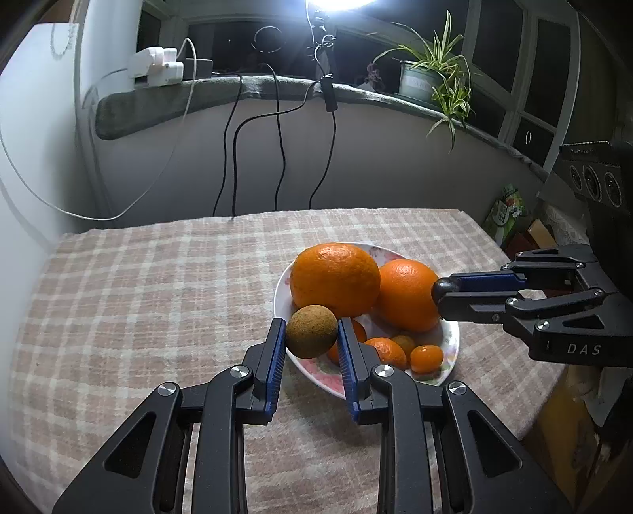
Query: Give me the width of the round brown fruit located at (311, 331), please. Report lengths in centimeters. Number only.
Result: 2.4
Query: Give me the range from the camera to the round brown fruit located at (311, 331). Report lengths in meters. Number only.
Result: 0.107
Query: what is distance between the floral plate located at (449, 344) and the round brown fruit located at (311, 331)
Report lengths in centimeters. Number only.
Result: 15.9
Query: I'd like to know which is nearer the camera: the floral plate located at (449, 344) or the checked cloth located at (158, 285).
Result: floral plate
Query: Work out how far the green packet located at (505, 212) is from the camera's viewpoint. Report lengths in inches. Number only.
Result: 25.7
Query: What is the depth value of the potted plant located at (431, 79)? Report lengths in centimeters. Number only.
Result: 39.1
